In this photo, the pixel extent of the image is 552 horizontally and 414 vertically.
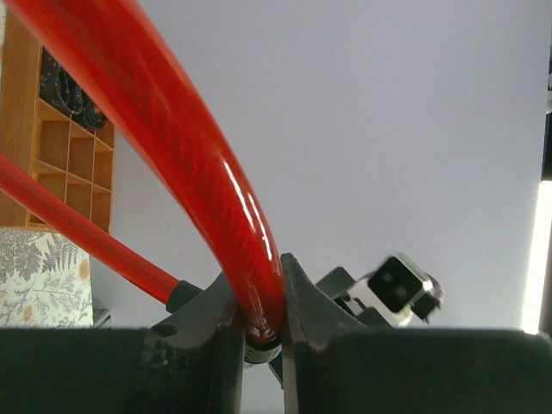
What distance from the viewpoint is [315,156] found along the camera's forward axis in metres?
0.784

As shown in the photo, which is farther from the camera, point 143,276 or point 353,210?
point 353,210

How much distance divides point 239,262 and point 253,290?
0.011 m

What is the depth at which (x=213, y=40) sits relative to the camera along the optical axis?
754 millimetres

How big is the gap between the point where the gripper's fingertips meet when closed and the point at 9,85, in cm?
51.8

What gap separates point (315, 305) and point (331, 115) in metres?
0.724

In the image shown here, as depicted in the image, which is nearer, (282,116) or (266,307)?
(266,307)

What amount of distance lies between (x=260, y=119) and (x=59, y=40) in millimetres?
737

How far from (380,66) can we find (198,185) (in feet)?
2.552

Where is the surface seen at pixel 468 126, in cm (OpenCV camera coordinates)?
(39.8, -16.7, 76.8)

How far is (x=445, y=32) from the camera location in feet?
2.448

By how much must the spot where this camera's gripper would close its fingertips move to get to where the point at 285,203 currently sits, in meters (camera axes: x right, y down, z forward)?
(0.026, -0.027, 0.647)

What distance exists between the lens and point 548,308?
7.287 ft

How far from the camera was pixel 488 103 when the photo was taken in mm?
762

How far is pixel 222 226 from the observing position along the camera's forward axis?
0.077 metres

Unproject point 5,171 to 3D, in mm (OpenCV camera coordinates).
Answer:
(-119, -16, 160)

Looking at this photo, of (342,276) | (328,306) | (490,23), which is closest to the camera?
(328,306)

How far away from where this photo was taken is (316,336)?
0.069 metres

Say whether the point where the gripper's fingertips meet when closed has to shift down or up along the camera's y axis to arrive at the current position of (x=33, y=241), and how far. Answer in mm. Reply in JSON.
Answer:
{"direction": "down", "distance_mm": 32}

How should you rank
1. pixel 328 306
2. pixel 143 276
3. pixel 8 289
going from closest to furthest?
pixel 328 306 → pixel 143 276 → pixel 8 289

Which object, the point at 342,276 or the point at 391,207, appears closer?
the point at 342,276

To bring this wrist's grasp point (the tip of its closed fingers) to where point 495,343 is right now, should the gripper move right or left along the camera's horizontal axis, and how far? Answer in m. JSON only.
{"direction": "right", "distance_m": 0.024}

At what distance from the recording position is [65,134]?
0.568 m

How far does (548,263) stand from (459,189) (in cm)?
191.4

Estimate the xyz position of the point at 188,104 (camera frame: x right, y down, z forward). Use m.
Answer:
(-0.015, -0.018, 0.065)

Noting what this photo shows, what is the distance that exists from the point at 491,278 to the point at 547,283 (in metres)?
1.849

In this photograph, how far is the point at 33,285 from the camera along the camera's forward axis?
1.813ft
